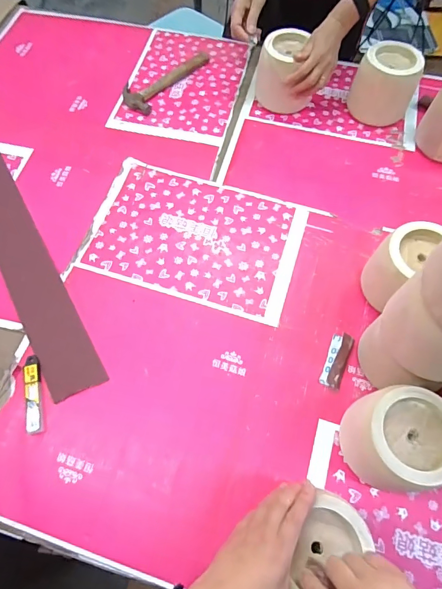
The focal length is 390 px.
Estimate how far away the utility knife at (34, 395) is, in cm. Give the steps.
Opposite edges: (31, 356), (35, 434)
True size parallel to the image plane ≈ 12.8 cm
Size in pixels = √((35 - 31)² + (434 - 356)²) = 78 px
Distance = focal length · true size / size in pixels = 390 · 12.8 / 78 = 64.0 cm
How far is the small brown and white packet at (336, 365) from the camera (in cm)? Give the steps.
Opposite edges: (345, 333), (328, 387)
True size parallel to the image plane ≈ 9.7 cm
Size in pixels = √((345 - 328)² + (387 - 333)²) = 57 px
Distance = focal length · true size / size in pixels = 390 · 9.7 / 57 = 66.4 cm
